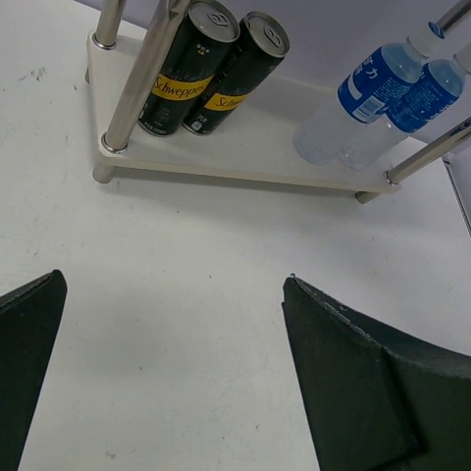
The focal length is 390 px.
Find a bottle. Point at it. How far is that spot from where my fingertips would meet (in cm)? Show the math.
Where the fingertips would meet: at (172, 283), depth ~ 14.9 cm
Bottle: at (389, 73), depth ~ 42.7 cm
Ahead = object depth - fingertip depth = 42.7 - 14.9 = 27.8 cm
Right of the fingertips ~ 23.2 cm
Down from the fingertips ~ -20.3 cm
Distance = sqrt(ahead**2 + right**2 + down**2) = sqrt(27.8**2 + 23.2**2 + (-20.3)**2) = 41.5 cm
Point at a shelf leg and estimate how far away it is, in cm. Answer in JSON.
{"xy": [168, 15], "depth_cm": 28.3}
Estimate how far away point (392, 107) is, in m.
0.506
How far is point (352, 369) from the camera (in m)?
0.087
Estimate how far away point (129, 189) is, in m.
0.486
